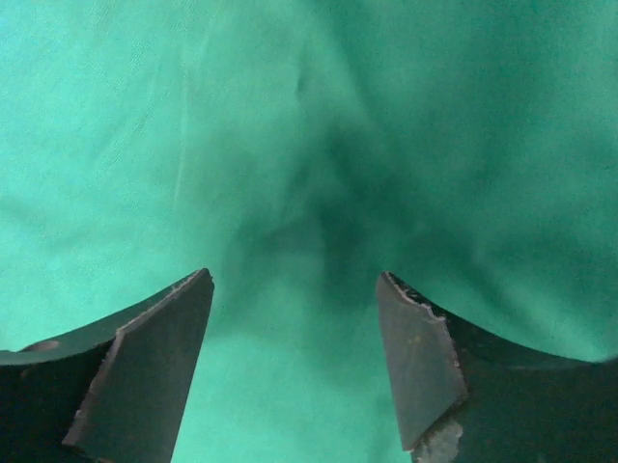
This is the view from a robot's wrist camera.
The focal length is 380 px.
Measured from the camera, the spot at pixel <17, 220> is 18 centimeters away.
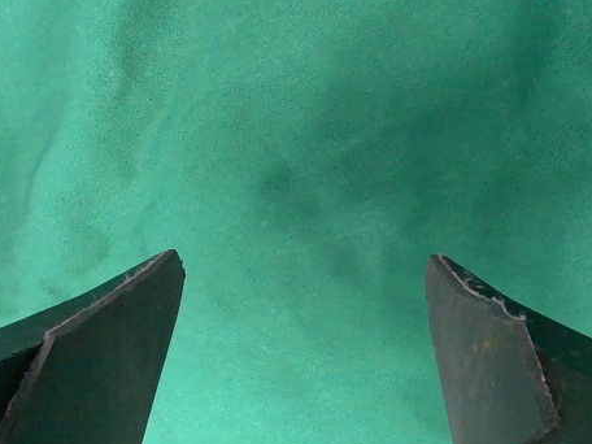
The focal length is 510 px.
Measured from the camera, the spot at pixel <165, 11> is 17 centimeters away.
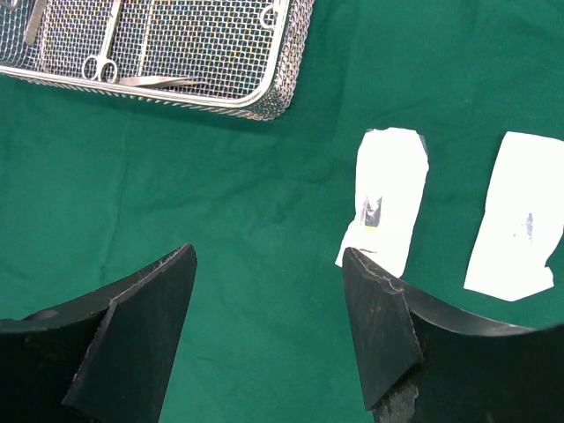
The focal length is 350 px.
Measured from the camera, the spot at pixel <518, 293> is 24 centimeters away.
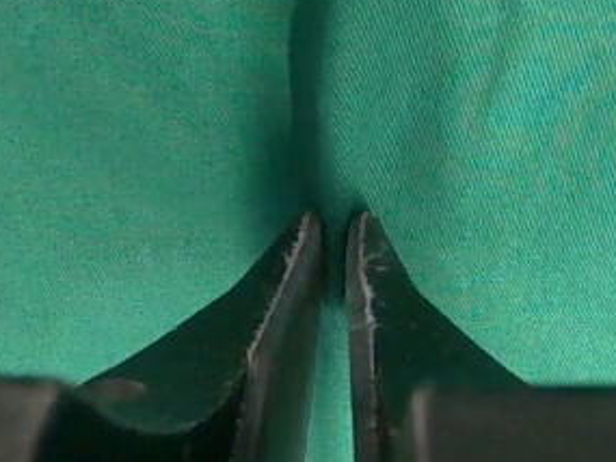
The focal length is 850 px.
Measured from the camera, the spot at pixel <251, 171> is 14 centimeters away.
